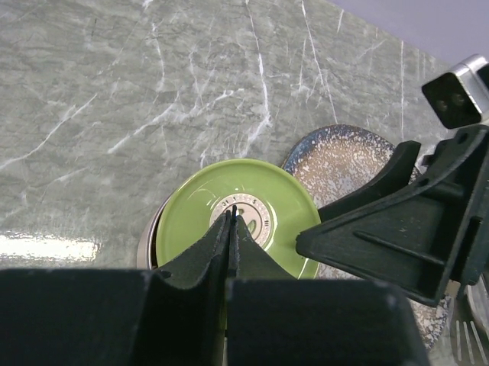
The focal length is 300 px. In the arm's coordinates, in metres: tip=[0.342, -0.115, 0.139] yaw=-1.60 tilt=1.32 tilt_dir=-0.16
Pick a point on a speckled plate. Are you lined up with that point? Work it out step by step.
Speckled plate: at (338, 158)
Spot straight below the gripper: (168, 256)
Offset right in the picture ≈ 0.192 m
Offset up in the picture ≈ 0.135 m
Picture right, in the arm's axes = (cos(yaw), sin(yaw)) = (cos(-1.60), sin(-1.60)) = (-0.029, -1.000)
Picture up, in the arm's axes = (-sin(yaw), cos(yaw)) = (1.000, -0.029)
Move = offset right · picture right + offset up · picture up = 0.192 · (-0.029, -1.000) + 0.135 · (1.000, -0.029) = (0.129, -0.196) m
Target = tip + move = (0.342, -0.115) + (0.129, -0.196) = (0.471, -0.311) m
Length of the move = √(0.129² + (-0.196)²) = 0.235 m
Lined up (within 0.02 m)? 0.235 ≥ 0.02, so no
